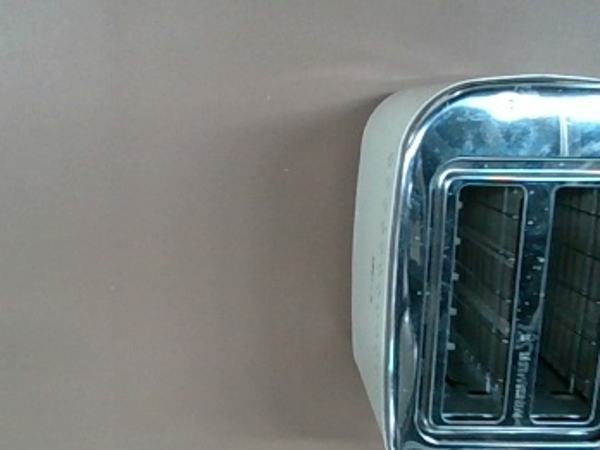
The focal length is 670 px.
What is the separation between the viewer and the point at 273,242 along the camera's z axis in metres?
0.55

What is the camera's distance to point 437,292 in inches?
14.93

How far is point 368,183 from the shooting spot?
473 millimetres

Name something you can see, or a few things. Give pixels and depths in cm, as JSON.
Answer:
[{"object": "toaster", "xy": [528, 299], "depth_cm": 38.6}]

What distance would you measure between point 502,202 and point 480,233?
3.8 cm

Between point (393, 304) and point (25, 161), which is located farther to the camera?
point (25, 161)

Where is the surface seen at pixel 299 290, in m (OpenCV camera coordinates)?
(-0.001, 0.055, 0.559)

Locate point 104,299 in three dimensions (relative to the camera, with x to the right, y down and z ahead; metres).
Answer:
(-0.166, 0.063, 0.551)

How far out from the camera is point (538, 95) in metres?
0.36

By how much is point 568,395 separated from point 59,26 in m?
0.45

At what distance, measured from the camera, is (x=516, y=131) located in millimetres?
363

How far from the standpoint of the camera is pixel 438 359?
0.39 m

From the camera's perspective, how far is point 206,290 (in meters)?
0.56

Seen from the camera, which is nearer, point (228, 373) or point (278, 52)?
point (278, 52)

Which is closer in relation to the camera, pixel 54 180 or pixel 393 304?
pixel 393 304

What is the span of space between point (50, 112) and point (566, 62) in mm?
408

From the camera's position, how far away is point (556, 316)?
447 millimetres

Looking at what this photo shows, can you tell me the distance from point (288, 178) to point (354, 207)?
5.9 cm
